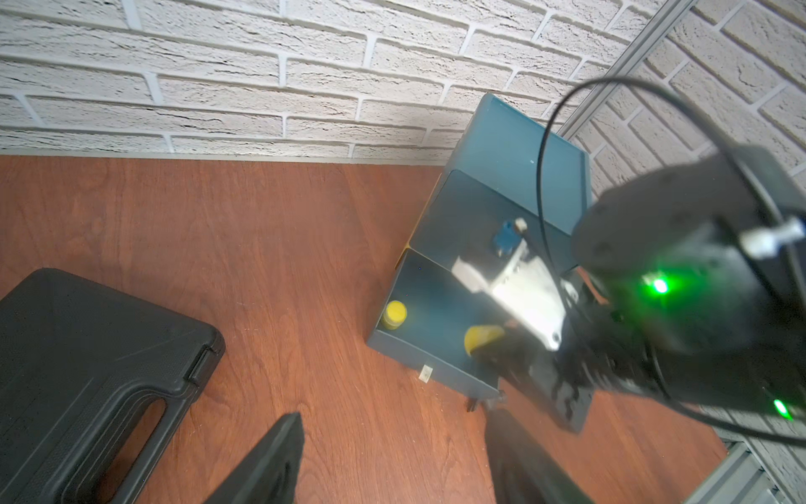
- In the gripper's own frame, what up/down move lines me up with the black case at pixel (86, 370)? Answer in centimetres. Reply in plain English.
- It's 11.5 centimetres down.
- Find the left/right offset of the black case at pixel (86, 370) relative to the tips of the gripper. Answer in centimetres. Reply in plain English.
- Roughly 28.7 centimetres to the left.
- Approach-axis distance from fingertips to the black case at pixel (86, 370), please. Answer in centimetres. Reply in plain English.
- 12.6 centimetres forward.
